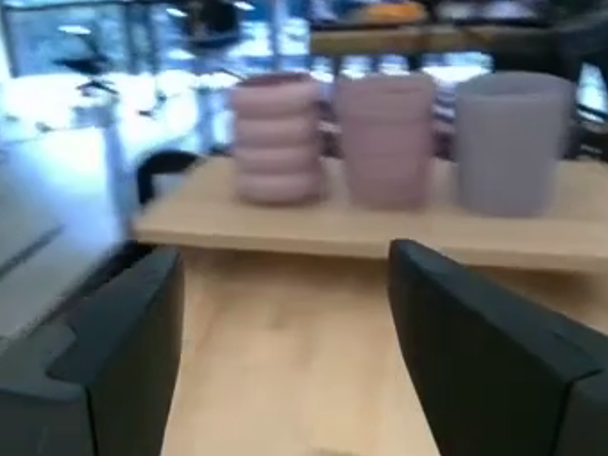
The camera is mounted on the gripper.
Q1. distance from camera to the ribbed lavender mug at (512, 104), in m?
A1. roughly 0.412 m

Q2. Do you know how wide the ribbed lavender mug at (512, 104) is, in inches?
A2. roughly 3.1 in

